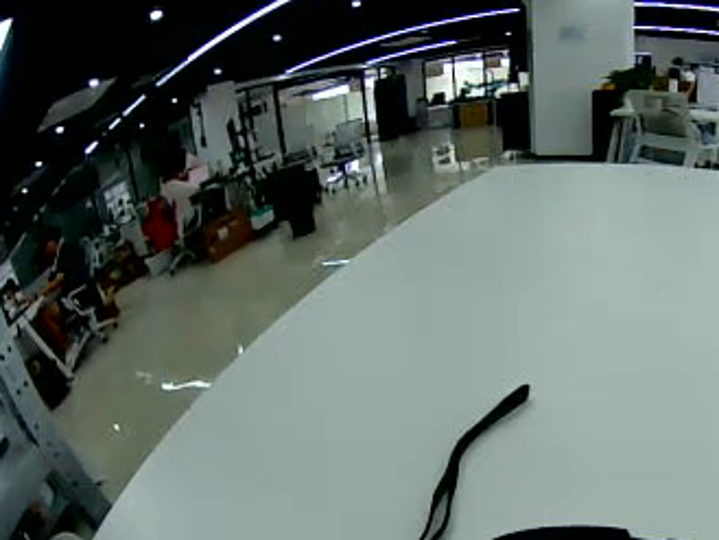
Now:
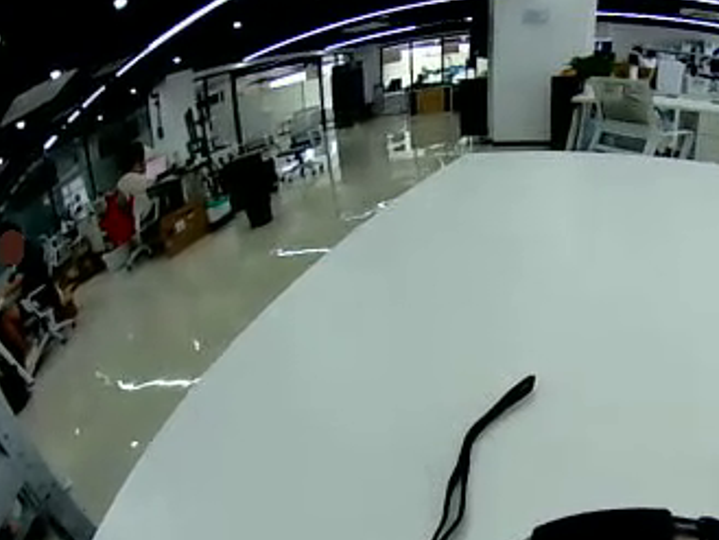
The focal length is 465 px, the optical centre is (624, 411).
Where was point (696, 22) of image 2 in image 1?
out of view
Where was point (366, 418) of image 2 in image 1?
[366, 423]
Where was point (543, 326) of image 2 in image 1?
[549, 336]
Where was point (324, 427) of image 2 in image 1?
[326, 430]
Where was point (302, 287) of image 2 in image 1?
[323, 295]
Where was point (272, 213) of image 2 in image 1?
[315, 222]
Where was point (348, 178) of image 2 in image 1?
[392, 190]
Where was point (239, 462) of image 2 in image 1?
[245, 461]
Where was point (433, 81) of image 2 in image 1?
[476, 95]
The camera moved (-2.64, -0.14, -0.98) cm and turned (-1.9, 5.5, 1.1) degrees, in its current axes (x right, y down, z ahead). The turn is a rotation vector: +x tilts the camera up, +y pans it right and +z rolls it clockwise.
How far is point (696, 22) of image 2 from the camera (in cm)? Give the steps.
Match in image 1: out of view, so can't triangulate
Depth ~ 432.0 cm
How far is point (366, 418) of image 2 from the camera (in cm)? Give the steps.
Match in image 1: (366, 423)
Lens distortion: too large to triangulate
Depth ~ 23.9 cm
